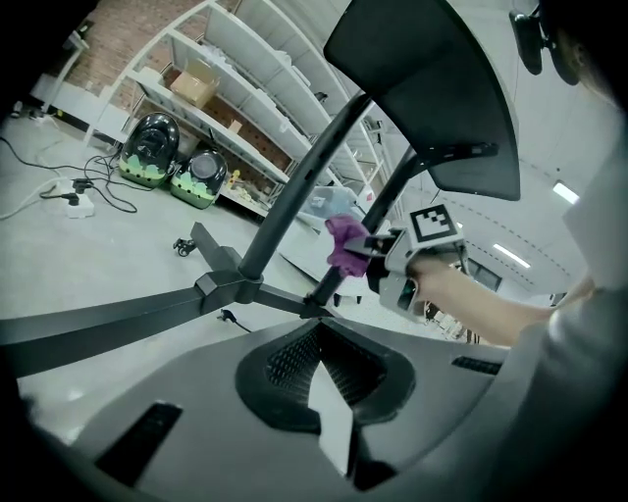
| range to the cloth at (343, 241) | 0.28 m |
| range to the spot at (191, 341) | 0.20 m |
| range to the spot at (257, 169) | 1.76 m |
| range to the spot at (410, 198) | 4.15 m |
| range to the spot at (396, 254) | 0.18 m |
